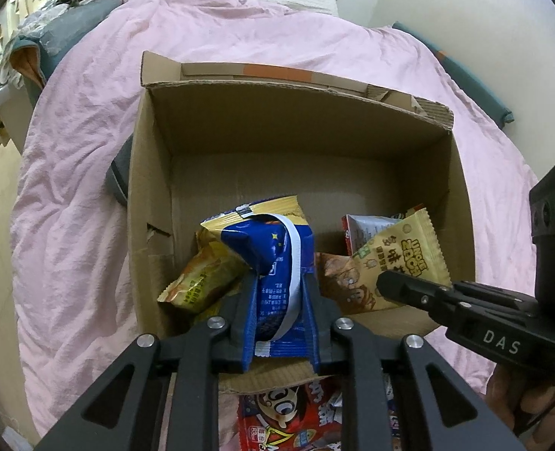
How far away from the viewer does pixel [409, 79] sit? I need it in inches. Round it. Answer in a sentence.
Pixel [409, 79] is at a depth of 23 in.
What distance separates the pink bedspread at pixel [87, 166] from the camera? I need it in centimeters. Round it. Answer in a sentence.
Measured from the camera, the pink bedspread at pixel [87, 166] is 22 cm away.
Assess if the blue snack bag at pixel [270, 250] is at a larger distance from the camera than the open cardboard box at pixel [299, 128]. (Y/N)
N
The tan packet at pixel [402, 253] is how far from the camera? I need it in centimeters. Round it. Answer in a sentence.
In camera coordinates, the tan packet at pixel [402, 253] has a depth of 14 cm.
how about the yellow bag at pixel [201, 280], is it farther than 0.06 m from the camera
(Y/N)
Y
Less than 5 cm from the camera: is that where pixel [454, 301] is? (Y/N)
N
